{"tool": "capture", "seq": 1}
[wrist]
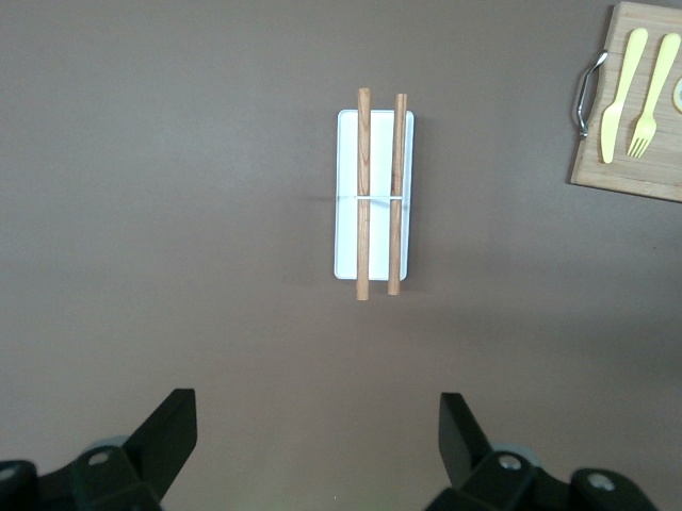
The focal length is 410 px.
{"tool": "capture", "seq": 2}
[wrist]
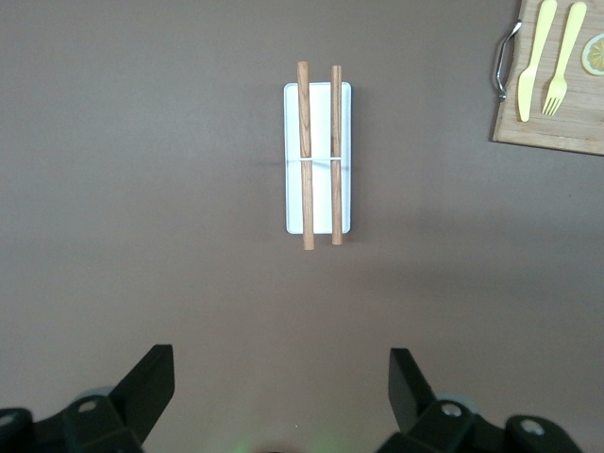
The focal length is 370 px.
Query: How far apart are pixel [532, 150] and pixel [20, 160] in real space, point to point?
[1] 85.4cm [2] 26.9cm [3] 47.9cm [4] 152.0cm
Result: 1
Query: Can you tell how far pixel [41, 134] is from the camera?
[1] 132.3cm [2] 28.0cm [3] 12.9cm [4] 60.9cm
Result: 4
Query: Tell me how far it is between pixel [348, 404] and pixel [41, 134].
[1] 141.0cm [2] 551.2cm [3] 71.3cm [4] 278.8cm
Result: 3
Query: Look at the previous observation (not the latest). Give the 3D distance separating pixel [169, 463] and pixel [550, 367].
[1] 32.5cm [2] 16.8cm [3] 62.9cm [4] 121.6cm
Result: 3
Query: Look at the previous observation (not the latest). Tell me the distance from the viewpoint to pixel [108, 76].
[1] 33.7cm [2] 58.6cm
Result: 2
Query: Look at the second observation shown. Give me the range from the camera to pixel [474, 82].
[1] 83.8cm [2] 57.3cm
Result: 2
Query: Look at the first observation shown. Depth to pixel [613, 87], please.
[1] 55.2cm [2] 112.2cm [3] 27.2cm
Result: 1
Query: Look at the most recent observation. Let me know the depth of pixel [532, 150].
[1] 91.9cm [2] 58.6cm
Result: 2
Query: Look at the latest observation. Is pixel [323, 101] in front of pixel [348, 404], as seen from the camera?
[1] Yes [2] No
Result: 1
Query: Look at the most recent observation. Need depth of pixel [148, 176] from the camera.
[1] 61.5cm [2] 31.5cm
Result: 1
